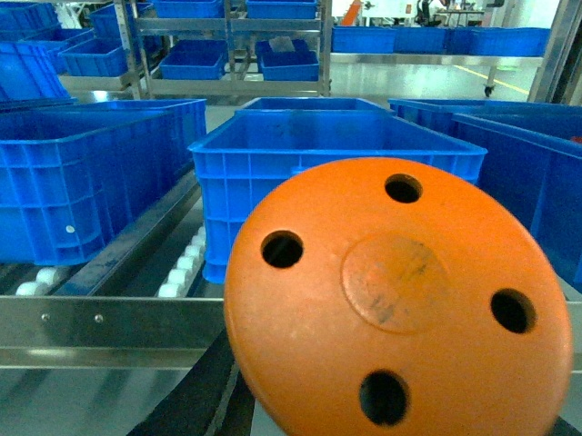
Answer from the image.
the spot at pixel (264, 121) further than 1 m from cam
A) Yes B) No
B)
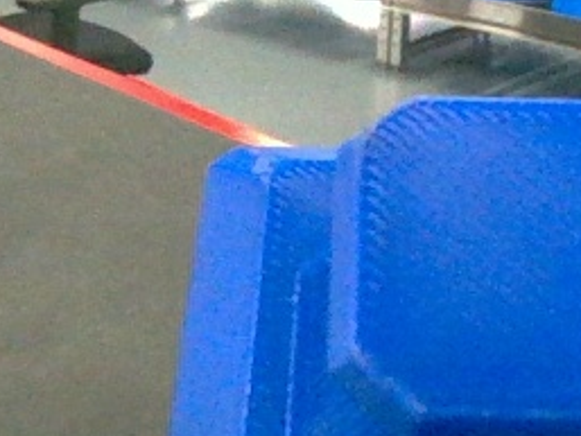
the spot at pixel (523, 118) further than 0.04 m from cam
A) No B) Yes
B)
